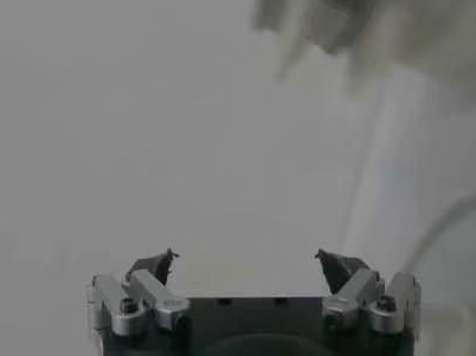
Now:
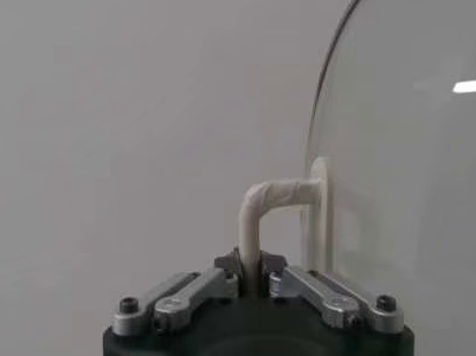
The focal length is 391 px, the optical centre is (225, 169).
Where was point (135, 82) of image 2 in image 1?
out of view
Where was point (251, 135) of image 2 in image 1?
[78, 75]
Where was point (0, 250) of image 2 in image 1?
out of view
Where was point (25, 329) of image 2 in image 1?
out of view
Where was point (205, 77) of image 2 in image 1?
[52, 12]
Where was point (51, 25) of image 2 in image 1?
out of view
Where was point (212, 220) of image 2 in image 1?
[20, 138]
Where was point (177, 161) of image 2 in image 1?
[3, 76]
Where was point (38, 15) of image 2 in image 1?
out of view
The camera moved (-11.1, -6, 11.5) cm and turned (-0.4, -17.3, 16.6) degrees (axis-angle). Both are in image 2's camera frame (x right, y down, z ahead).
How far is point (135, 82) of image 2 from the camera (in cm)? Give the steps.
Same point in image 1: out of view, so can't triangulate
Estimated depth: about 58.0 cm
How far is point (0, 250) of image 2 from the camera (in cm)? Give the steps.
Same point in image 1: out of view, so can't triangulate
Estimated depth: about 63.4 cm
